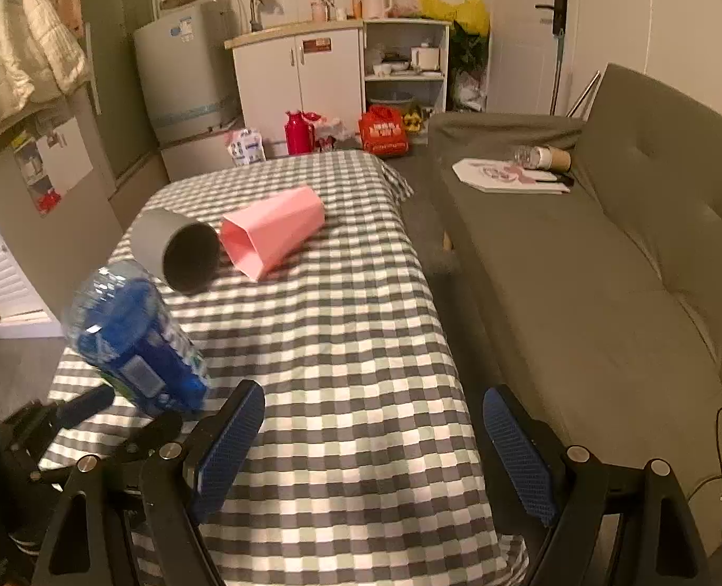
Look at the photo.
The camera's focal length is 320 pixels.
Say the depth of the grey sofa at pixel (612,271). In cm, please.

roughly 56.3 cm

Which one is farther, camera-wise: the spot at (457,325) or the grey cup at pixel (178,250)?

the spot at (457,325)

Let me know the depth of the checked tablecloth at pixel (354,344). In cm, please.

roughly 24.3 cm

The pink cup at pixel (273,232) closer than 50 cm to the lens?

yes

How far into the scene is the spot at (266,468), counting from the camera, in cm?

roughly 17.9 cm

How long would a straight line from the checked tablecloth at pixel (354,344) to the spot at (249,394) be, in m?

roughly 0.147 m

